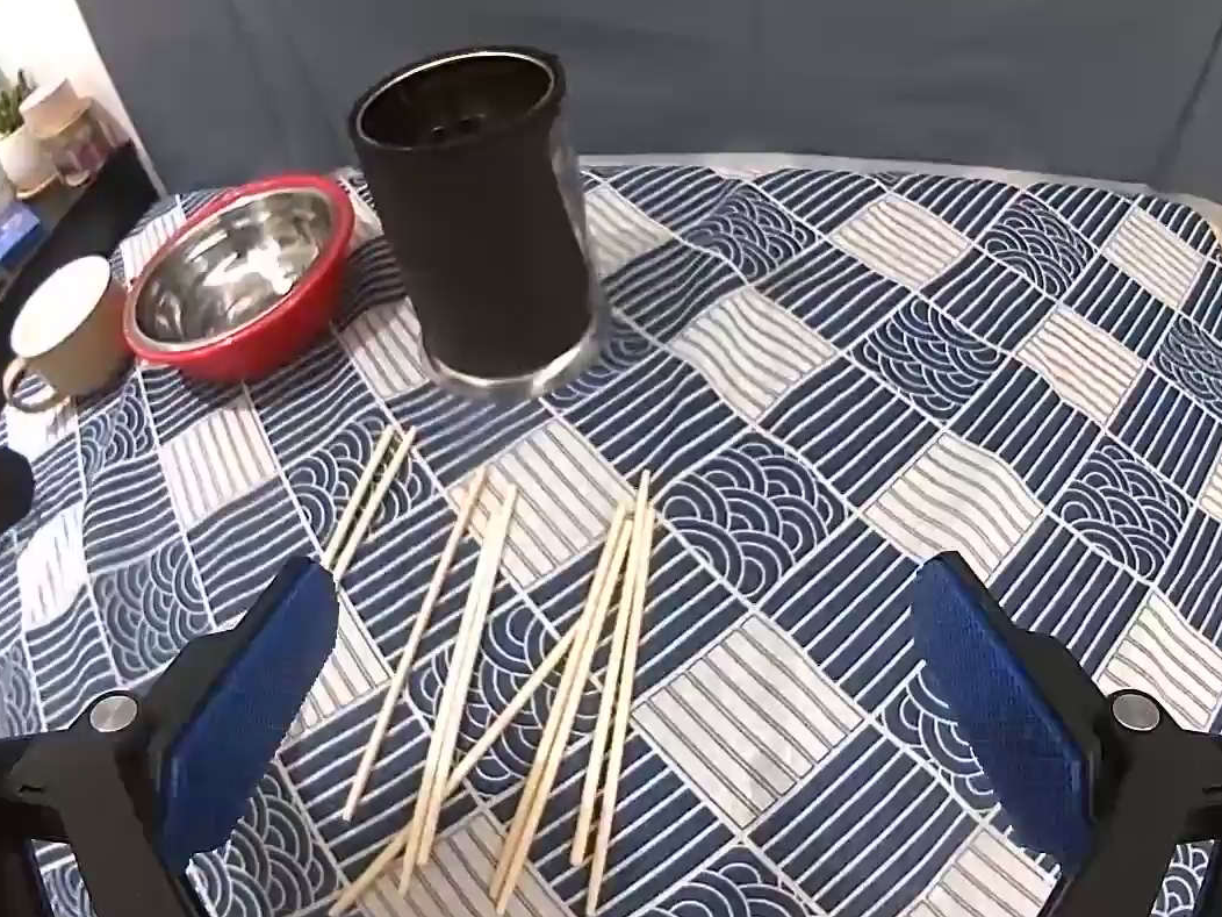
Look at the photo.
Before I do anything, I need to know how wide the black utensil cup is. A rough figure will do. 10 cm
longest dimension the black utensil cup
A rough figure will do. 19 cm
